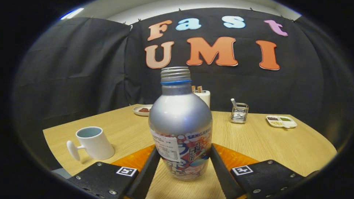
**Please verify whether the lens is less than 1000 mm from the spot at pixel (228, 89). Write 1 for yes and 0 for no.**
1

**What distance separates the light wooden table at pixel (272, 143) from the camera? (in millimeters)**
273 mm

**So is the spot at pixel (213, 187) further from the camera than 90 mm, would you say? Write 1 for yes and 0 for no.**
1

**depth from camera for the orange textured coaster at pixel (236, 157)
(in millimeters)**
98 mm

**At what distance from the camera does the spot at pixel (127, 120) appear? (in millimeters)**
557 mm

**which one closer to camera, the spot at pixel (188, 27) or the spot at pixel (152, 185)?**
the spot at pixel (152, 185)

